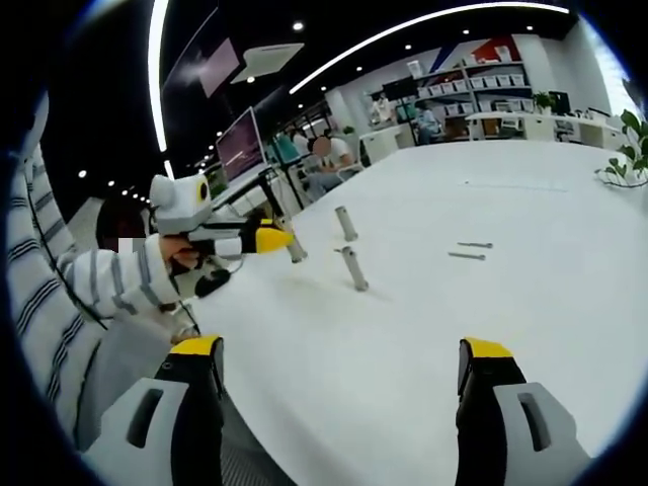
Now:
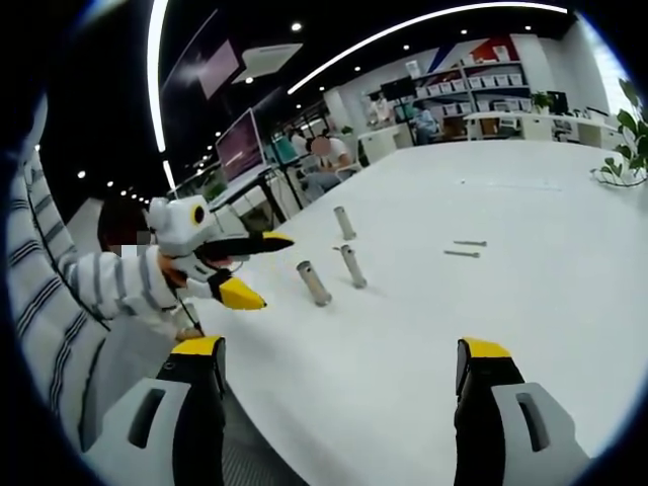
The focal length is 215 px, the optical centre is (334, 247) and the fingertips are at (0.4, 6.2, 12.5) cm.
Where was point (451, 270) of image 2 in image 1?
[455, 272]
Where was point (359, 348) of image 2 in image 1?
[361, 353]
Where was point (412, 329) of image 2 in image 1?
[415, 334]
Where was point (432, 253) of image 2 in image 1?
[435, 255]
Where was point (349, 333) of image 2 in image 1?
[351, 337]
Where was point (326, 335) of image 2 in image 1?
[327, 338]
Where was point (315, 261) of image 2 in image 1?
[315, 263]
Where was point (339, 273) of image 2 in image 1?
[340, 276]
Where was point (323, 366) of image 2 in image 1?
[323, 370]
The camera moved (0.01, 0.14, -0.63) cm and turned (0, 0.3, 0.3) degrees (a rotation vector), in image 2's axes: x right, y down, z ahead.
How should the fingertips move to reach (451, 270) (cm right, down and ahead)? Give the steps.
Match in image 1: (455, 272)
Lens distortion: too large to triangulate
Depth by eye ≈ 24.1 cm
Right of the camera ≈ 14.8 cm
Down from the camera ≈ 2.9 cm
From the fingertips = (right, down, depth) - fingertips = (14.8, 2.9, 24.1) - (0.4, 6.2, 12.5) = (14.4, -3.3, 11.6) cm
Would the fingertips close on that exact spot? no
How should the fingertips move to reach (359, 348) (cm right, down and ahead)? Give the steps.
Match in image 1: (361, 353)
Lens distortion: small
Corrected for the turn = (361, 353) rotated by (0, -0.3, -0.3) degrees = (360, 353)
Shift in y = 353 - 348 = 5 px, too small to triangulate
Depth by eye ≈ 20.4 cm
Right of the camera ≈ 2.7 cm
Down from the camera ≈ 10.5 cm
From the fingertips = (right, down, depth) - fingertips = (2.7, 10.5, 20.4) - (0.4, 6.2, 12.5) = (2.3, 4.3, 7.9) cm
Would the fingertips close on that exact spot? no
